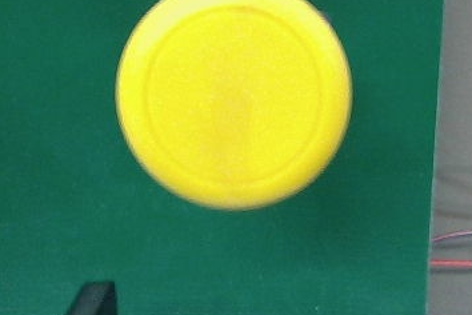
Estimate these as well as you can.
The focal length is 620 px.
How far must the end effector travel sideways and vertically to aim directly at the yellow button? Answer in a sentence.
Answer:
It needs 0.7 inches to the left and 2.3 inches up.
Distance of the yellow button from the lens? Tell me briefly.
Answer:
About 5.3 inches.
